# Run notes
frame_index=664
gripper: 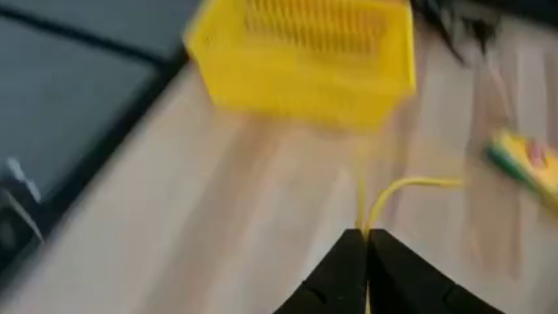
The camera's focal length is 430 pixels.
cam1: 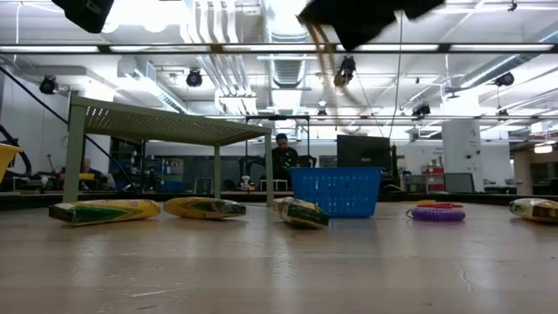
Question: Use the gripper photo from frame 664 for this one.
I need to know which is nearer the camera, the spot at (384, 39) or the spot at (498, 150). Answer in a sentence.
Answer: The spot at (498, 150) is nearer the lens.

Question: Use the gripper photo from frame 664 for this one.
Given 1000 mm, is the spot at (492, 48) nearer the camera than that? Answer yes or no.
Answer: Yes.

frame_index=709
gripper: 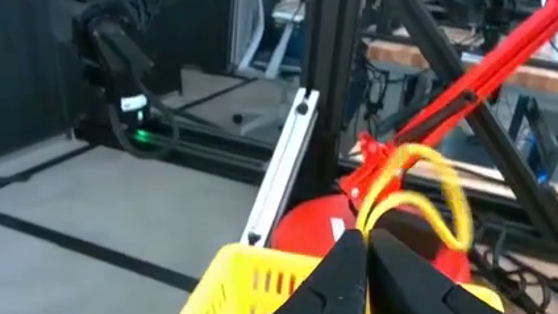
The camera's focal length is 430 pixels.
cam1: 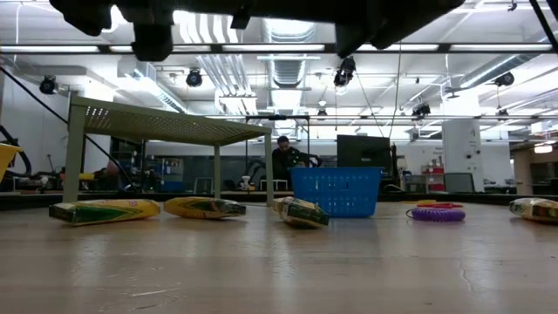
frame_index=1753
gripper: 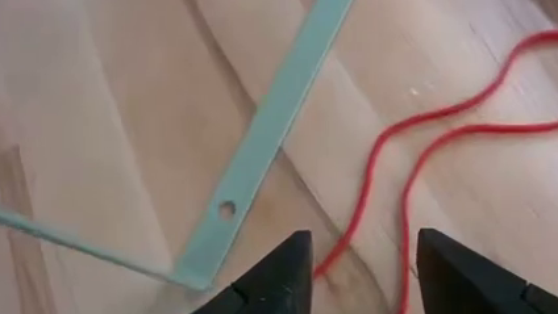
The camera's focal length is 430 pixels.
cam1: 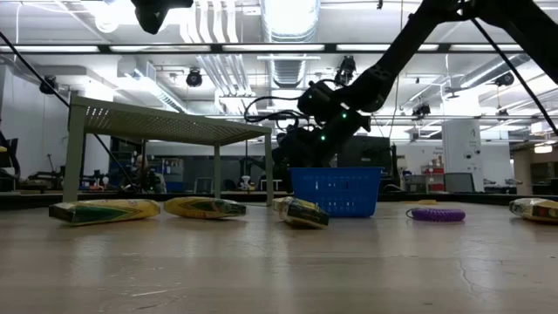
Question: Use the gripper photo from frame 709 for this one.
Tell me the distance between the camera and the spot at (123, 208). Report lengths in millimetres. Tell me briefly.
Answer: Maybe 2006 mm.

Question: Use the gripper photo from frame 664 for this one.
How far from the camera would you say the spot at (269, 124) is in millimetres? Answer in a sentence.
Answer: The camera is 328 mm from the spot at (269, 124).

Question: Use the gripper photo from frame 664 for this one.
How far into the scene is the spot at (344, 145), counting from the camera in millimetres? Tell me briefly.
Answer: 319 mm, roughly.

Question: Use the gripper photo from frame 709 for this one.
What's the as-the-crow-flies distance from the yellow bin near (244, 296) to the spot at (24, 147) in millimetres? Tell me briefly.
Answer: About 2617 mm, straight-line.

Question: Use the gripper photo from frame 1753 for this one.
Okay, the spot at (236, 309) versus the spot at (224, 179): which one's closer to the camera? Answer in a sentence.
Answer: The spot at (236, 309) is nearer the lens.

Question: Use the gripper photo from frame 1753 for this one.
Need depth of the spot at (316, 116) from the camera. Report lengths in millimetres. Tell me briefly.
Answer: Estimated at 161 mm.

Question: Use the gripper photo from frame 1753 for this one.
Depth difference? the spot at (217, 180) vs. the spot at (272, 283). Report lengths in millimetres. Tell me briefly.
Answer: by 86 mm

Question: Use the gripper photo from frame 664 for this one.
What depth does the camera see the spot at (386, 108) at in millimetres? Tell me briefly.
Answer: Roughly 298 mm from the viewpoint.

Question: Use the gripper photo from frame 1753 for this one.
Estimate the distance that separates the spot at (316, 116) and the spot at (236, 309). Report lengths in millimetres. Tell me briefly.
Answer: Around 105 mm.

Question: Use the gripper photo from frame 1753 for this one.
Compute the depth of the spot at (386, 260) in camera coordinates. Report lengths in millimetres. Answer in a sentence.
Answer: I'd estimate 132 mm.

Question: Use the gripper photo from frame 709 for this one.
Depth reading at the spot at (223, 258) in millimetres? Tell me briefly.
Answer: Approximately 235 mm.

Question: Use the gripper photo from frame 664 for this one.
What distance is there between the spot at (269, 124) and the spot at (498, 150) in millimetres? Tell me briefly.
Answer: Estimated: 175 mm.

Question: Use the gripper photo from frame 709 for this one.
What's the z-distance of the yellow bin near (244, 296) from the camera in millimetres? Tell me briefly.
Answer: Depth: 245 mm.

